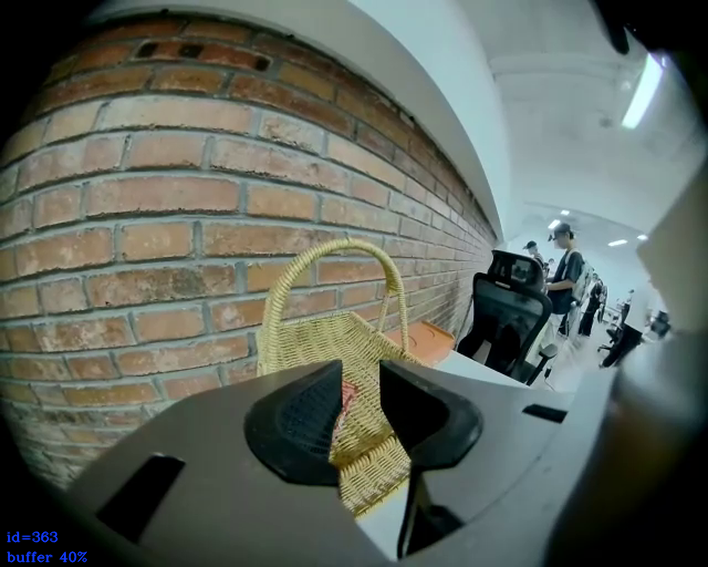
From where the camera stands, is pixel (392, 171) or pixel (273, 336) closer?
pixel (273, 336)
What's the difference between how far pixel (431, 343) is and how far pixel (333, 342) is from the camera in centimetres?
22.7
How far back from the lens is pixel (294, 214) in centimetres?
24.9
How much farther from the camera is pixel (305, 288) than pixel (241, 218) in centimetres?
9.9
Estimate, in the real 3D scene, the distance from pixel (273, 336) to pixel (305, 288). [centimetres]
19.8
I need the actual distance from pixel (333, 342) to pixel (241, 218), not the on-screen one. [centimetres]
22.6
